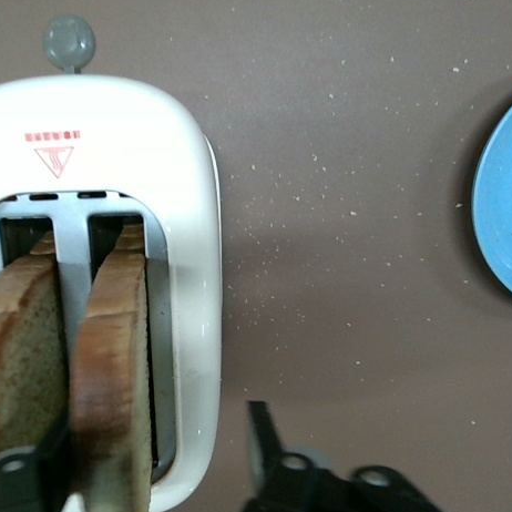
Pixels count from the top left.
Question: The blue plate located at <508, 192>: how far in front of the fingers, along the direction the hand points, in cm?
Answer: 17.3cm.

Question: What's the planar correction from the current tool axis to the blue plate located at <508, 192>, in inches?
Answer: 9.9in right, 3.9in up.

